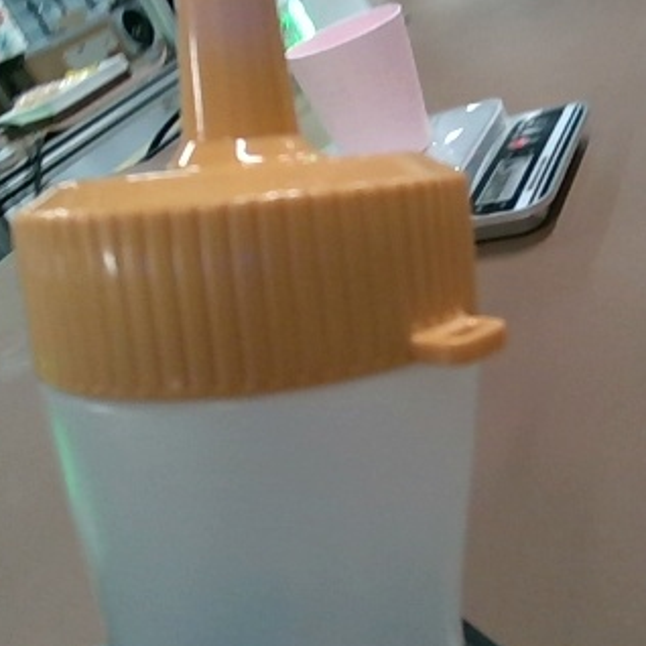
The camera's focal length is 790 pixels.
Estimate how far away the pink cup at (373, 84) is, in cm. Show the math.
True size ≈ 6.4 cm
Edge pixels: (310, 100), (415, 75)
Apparent size = sqrt((415 - 310)^2 + (100 - 75)^2) = 108 px
Distance = focal length * true size / apparent size = 790 * 6.4 / 108 = 46.8 cm
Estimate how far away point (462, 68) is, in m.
0.789
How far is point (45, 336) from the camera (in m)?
0.076
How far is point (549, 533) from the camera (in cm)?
25.5
